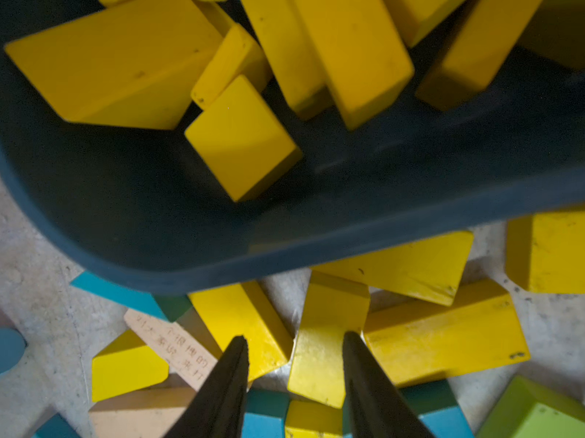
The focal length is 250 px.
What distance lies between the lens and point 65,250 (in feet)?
0.215

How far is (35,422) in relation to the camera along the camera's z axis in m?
0.191

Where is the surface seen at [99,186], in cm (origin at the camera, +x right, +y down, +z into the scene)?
(-6.2, -1.0, 7.9)

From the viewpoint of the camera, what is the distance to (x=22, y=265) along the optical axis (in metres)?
0.165

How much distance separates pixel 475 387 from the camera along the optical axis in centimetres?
11.9

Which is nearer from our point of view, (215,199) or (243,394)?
(243,394)

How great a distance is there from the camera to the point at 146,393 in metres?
0.157

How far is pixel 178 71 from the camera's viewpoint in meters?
0.082

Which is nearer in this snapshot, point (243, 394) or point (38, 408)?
point (243, 394)

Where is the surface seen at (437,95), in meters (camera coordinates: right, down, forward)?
(0.051, -0.041, 0.086)

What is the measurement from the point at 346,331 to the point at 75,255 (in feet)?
0.306

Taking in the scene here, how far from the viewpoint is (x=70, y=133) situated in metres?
0.078

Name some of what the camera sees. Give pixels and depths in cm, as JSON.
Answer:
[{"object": "yellow block", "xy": [327, 314], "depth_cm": 10.1}]

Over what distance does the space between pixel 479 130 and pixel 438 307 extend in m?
0.068

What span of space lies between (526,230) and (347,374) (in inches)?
3.29

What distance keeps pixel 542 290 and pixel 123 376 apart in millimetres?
204

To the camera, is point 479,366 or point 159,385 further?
point 159,385

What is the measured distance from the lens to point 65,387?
17.8 cm
